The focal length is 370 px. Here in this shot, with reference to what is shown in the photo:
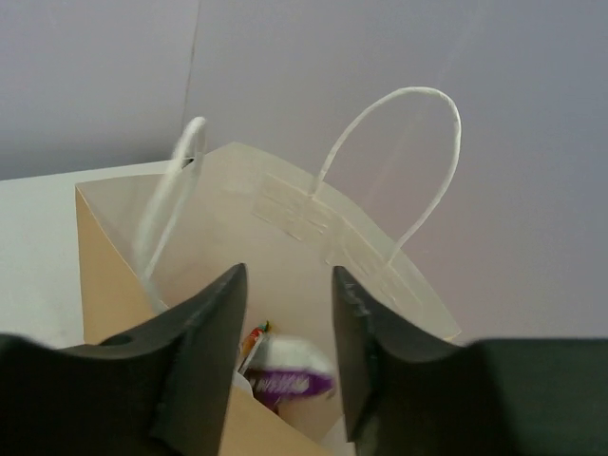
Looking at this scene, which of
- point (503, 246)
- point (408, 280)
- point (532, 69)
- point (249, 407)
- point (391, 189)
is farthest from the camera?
point (391, 189)

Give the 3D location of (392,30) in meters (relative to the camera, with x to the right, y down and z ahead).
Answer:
(0.082, -0.188, 0.343)

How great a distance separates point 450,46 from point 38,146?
0.564 meters

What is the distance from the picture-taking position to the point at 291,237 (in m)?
0.306

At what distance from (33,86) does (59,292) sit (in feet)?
0.911

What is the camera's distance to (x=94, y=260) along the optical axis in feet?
0.650

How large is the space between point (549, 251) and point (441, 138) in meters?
0.129

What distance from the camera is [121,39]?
0.508m

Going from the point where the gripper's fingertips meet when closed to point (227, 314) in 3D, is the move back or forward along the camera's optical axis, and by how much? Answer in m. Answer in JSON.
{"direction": "back", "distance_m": 0.041}

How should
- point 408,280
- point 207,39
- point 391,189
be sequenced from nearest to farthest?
1. point 408,280
2. point 391,189
3. point 207,39

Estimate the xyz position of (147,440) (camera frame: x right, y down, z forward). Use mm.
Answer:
(-26, 35, 62)

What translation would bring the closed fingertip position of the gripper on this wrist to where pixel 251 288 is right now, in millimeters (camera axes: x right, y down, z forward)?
(-44, 35, 202)

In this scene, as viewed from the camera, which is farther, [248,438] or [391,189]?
[391,189]

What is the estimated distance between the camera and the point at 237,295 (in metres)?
0.122

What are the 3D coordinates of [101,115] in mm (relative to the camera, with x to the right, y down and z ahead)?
(-311, -181, 565)

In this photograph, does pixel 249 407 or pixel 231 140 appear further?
pixel 231 140

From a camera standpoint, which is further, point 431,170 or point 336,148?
point 336,148

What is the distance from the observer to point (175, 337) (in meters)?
0.075

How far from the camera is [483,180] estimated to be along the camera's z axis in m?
0.314

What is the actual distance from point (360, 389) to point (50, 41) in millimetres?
577

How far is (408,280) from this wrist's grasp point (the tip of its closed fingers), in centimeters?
12.1

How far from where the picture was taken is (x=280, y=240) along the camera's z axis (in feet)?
1.022

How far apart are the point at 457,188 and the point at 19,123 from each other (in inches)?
22.26

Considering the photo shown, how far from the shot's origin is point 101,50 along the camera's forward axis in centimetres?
50.2

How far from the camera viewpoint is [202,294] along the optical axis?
4.21 inches

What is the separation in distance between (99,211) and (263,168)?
0.408 feet

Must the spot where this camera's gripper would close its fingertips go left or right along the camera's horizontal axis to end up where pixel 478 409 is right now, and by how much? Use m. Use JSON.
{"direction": "right", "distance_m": 0.022}
